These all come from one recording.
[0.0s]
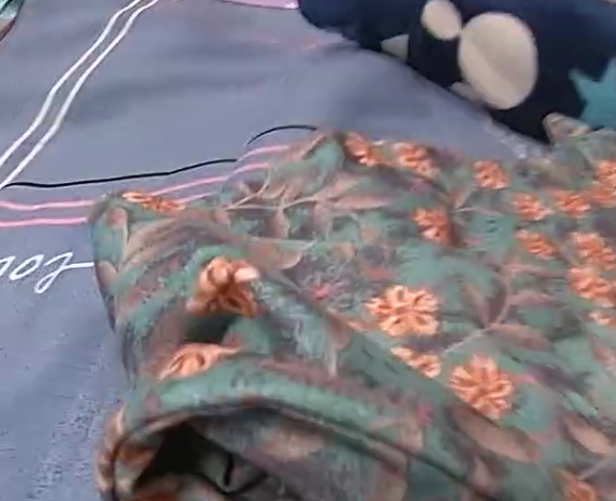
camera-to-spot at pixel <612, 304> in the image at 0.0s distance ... 20.6 centimetres
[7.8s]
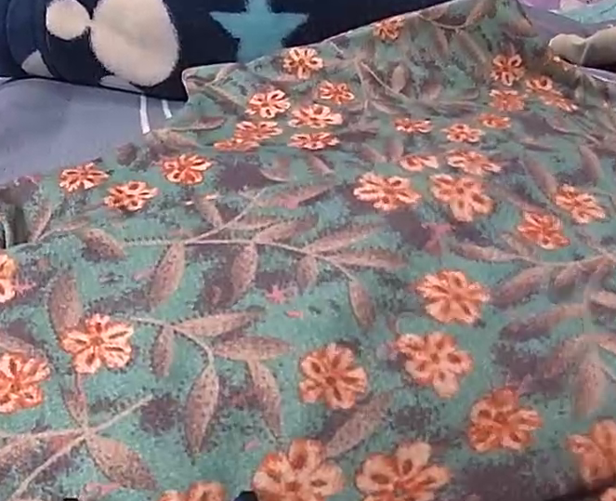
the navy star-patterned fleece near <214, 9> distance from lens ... 31.9 centimetres
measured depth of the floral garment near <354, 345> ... 14.2 centimetres
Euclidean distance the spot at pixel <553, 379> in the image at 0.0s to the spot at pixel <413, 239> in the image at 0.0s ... 6.7 centimetres
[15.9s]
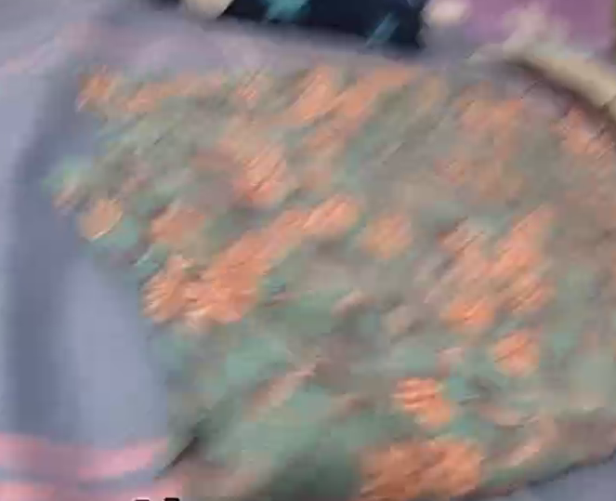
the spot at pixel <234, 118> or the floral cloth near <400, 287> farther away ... the spot at pixel <234, 118>
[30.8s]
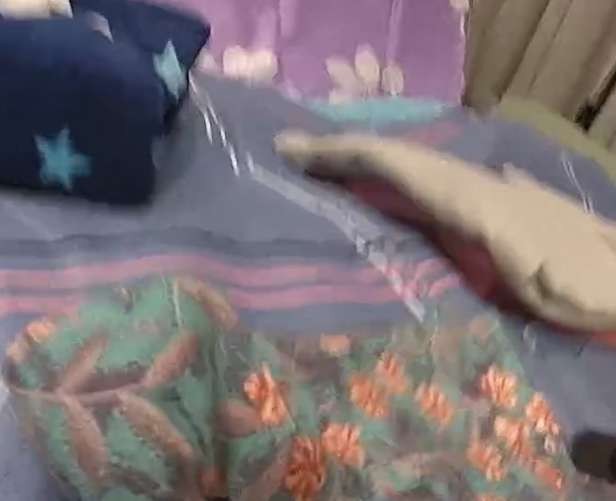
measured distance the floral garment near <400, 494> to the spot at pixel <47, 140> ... 21.7 centimetres
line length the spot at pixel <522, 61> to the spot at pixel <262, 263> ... 146.1 centimetres
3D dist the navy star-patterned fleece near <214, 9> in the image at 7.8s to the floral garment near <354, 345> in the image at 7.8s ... 25.2 centimetres
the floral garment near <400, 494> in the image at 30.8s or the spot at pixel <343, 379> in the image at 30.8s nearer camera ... the floral garment near <400, 494> in the image at 30.8s
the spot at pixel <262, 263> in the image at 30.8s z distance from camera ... 25.9 centimetres
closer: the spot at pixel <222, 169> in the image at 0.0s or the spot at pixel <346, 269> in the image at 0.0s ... the spot at pixel <346, 269> in the image at 0.0s
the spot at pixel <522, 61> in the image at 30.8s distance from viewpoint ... 145.6 centimetres
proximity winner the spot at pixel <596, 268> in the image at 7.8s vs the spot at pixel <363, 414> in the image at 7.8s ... the spot at pixel <363, 414> in the image at 7.8s
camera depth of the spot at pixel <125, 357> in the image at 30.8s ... 12.1 centimetres
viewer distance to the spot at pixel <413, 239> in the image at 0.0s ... 20.1 centimetres
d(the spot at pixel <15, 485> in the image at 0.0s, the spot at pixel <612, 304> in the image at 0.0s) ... 22.1 centimetres
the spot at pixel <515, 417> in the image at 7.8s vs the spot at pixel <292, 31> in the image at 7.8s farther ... the spot at pixel <292, 31> in the image at 7.8s
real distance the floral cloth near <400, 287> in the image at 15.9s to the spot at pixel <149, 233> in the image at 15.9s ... 11.1 centimetres
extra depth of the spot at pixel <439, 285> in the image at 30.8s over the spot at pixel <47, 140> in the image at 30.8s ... 7.1 centimetres
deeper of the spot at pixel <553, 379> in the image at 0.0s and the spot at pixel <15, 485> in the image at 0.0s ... the spot at pixel <553, 379> in the image at 0.0s
